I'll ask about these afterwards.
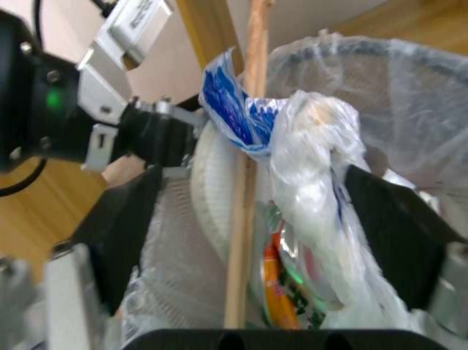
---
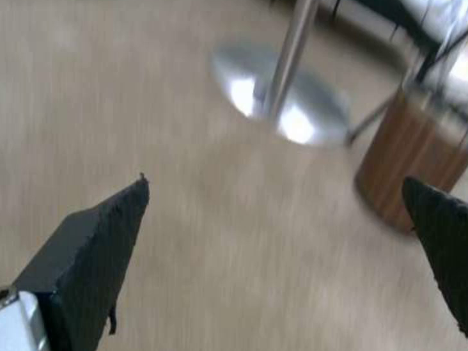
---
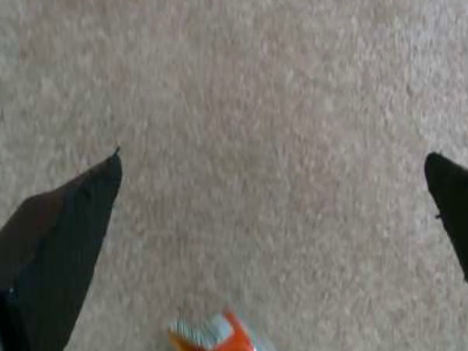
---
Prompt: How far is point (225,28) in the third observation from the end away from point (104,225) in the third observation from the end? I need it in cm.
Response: 61.8 centimetres.

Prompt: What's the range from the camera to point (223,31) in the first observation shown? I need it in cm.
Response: 60.2 centimetres.

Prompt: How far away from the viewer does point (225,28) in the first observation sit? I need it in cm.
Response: 61.9 centimetres.

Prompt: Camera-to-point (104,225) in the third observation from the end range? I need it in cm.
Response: 7.9 centimetres.

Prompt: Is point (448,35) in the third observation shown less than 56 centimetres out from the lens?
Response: Yes.

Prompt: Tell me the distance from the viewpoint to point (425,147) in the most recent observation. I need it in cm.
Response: 25.0 centimetres.

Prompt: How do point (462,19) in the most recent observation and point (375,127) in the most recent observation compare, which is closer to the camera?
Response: Point (375,127) in the most recent observation.

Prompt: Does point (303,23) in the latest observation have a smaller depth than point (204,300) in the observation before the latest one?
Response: Yes.

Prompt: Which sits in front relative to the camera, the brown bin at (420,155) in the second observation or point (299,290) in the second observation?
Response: Point (299,290) in the second observation.

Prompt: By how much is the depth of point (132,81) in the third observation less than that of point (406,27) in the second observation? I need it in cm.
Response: 156.9 centimetres.

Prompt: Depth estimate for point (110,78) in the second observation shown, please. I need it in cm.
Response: 80.0 centimetres.

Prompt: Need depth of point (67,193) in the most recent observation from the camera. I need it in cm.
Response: 9.4 centimetres.

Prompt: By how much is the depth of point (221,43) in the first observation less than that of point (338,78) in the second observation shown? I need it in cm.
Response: 94.1 centimetres.

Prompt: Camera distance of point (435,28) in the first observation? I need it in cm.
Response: 55.0 centimetres.

